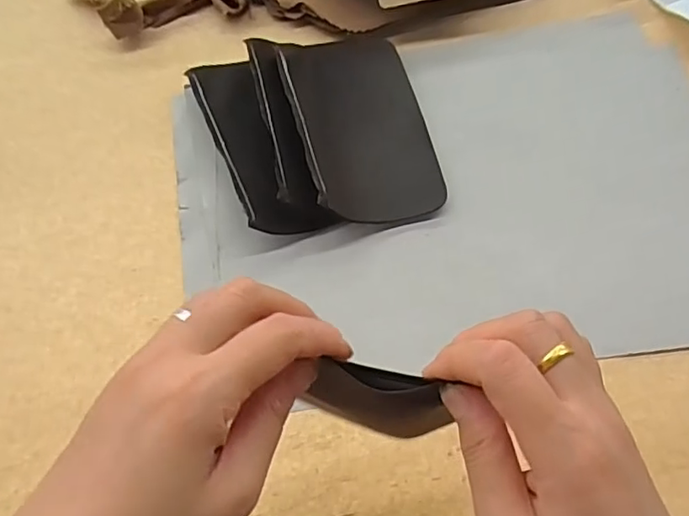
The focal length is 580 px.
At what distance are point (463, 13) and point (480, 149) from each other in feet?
0.564

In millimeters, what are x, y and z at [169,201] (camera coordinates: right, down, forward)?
(-176, -57, 594)

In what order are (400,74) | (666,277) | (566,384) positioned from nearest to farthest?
1. (566,384)
2. (666,277)
3. (400,74)

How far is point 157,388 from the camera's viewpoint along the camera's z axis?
0.188 metres

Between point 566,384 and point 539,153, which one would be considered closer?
point 566,384

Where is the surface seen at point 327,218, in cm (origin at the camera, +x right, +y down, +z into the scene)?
(-1.6, -4.0, 57.9)

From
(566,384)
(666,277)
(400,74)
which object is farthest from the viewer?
(400,74)

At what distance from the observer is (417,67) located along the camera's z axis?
2.111ft

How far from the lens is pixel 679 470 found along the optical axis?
1.625 feet

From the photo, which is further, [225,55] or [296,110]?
[225,55]

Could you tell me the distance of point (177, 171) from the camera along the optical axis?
23.83 inches

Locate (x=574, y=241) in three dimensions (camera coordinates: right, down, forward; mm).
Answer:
(239, -17, 596)

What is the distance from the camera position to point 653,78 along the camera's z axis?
65.5 centimetres

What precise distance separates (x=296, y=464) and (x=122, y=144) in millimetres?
372

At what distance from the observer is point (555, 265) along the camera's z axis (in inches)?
23.02

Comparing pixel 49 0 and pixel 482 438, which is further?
pixel 49 0

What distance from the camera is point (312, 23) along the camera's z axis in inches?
26.73

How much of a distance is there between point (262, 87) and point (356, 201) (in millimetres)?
151

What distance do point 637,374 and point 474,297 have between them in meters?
0.165

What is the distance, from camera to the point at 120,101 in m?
0.634

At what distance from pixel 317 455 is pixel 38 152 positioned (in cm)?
41.9

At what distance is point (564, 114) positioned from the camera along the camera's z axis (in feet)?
2.144

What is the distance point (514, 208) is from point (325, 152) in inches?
8.09
